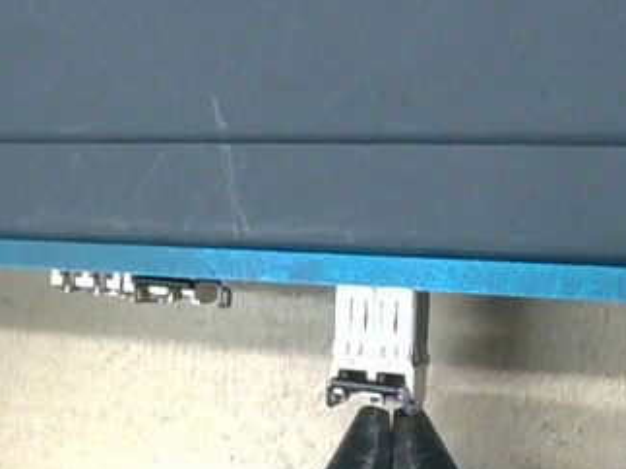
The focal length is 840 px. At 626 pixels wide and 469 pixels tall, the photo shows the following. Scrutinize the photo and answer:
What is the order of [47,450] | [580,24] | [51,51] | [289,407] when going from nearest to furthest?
[580,24], [51,51], [289,407], [47,450]

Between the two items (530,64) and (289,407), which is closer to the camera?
(530,64)

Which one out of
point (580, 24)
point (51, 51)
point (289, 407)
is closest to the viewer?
point (580, 24)

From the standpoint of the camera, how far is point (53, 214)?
0.14 metres

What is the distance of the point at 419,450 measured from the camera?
0.12 m

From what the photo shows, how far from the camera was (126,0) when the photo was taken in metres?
0.14

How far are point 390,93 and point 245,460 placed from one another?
0.297 feet

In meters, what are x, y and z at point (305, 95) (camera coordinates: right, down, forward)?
(-0.001, -0.020, 0.126)

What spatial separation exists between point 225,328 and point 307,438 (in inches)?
1.13

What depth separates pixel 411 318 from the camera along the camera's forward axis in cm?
12.9

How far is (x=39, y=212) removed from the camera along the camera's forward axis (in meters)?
0.14

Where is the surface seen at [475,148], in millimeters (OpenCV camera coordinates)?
(23, -12, 116)

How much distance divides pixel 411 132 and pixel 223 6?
35 mm

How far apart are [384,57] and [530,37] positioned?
20mm

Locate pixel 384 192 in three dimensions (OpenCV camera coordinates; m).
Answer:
(0.010, -0.006, 0.121)

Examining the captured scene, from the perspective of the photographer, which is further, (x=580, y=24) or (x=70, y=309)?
(x=70, y=309)

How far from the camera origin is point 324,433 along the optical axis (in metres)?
0.17

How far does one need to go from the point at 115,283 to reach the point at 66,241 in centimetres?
1.1

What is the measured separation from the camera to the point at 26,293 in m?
0.20

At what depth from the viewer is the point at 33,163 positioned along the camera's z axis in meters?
0.14

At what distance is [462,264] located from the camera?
0.12 m

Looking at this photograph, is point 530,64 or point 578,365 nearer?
point 530,64
